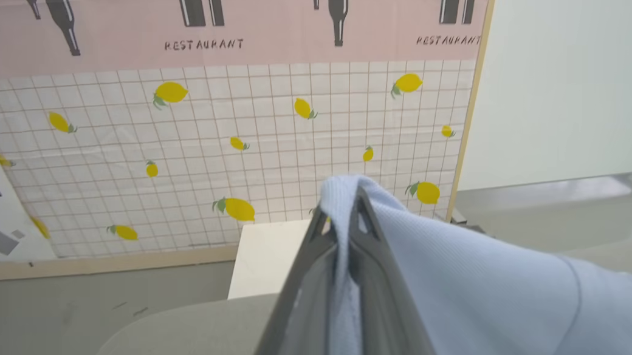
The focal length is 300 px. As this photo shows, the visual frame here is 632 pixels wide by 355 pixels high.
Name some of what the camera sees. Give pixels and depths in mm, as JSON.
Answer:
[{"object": "pink banner", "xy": [248, 3], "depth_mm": 642}, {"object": "wall panel", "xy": [248, 149], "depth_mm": 810}]

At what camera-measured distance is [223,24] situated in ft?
2.16

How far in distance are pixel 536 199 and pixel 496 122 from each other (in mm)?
479

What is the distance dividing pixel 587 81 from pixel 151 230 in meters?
1.58

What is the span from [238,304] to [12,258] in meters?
0.94

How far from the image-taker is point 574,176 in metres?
1.22

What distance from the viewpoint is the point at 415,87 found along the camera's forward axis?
773 millimetres

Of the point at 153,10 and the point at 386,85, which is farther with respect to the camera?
the point at 386,85

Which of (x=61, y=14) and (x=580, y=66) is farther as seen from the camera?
(x=580, y=66)

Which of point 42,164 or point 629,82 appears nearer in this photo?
point 42,164

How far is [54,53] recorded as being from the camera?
64.5 centimetres

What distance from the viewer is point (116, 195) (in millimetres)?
836

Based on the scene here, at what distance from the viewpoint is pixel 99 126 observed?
29.02 inches

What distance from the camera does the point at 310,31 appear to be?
68.4cm

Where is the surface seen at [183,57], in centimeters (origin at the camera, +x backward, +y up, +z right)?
(-68.1, 27.2, -29.9)

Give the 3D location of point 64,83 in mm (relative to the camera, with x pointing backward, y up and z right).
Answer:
(-679, 214, -571)

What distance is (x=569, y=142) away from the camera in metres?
1.12

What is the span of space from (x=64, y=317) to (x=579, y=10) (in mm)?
1833
